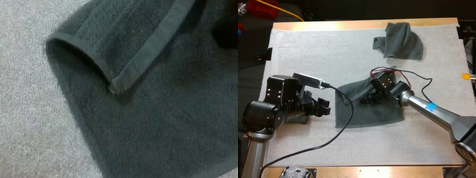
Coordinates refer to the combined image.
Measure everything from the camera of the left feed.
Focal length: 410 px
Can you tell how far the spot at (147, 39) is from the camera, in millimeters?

~397 mm

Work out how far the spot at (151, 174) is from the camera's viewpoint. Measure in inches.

~14.6 in

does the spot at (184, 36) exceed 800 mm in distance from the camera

nope

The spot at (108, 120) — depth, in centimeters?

~37.8 cm

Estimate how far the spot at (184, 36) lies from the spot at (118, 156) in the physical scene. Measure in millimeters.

~133 mm

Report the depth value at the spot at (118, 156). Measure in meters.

~0.371 m

